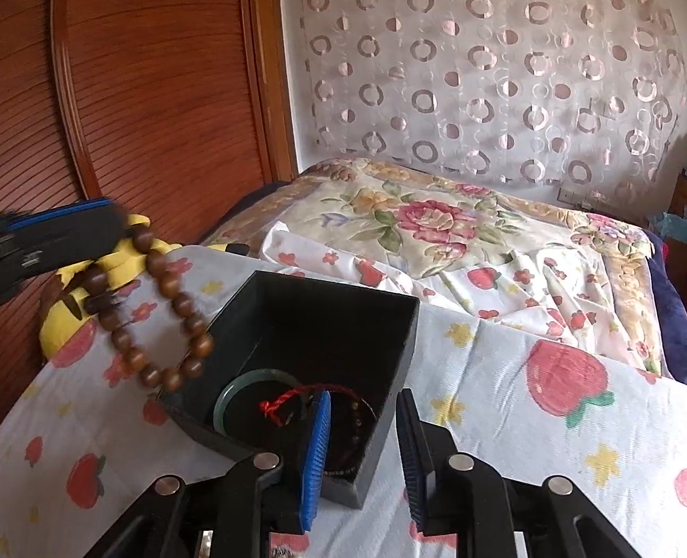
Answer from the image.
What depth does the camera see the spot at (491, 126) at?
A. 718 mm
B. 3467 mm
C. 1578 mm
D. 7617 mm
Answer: C
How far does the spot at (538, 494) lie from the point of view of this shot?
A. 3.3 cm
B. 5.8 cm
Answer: B
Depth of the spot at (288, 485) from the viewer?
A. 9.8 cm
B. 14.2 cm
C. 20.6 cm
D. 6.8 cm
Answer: D
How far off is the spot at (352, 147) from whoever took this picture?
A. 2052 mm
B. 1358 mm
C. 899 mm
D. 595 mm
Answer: A
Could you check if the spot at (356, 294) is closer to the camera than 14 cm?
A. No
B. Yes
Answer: A
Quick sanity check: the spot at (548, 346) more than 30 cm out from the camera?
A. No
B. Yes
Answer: A
